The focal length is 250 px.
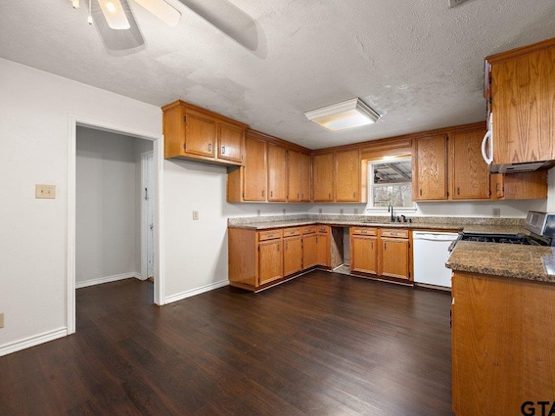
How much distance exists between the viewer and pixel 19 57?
213 centimetres

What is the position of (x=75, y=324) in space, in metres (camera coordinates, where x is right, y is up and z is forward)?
(-2.02, -1.17, 2.65)

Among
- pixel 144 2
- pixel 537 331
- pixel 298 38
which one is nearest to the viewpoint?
pixel 537 331

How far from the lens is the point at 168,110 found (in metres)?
3.08

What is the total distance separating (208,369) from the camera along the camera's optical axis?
6.14 ft

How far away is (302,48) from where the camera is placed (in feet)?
6.12

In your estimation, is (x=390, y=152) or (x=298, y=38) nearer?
(x=298, y=38)

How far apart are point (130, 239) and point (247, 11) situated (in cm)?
403

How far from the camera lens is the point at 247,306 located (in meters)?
3.01

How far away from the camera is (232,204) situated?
404 centimetres

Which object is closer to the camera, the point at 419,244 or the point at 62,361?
the point at 62,361

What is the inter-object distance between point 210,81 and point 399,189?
11.7 ft

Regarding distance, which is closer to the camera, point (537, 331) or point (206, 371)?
point (537, 331)

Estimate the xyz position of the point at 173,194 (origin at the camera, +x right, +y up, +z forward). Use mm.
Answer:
(-1307, 175, 3276)

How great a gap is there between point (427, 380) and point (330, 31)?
8.03 ft

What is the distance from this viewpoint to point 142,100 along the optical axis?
2928 mm

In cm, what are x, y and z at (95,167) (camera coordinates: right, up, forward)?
(-278, 62, 402)

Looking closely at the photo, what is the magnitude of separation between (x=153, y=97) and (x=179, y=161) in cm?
79

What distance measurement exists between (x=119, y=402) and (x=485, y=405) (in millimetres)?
2031

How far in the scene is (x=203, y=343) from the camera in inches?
88.0

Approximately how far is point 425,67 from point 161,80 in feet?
7.80

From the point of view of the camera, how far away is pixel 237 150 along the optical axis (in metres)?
3.62

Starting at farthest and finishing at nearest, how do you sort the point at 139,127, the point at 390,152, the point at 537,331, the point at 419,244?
the point at 390,152
the point at 419,244
the point at 139,127
the point at 537,331
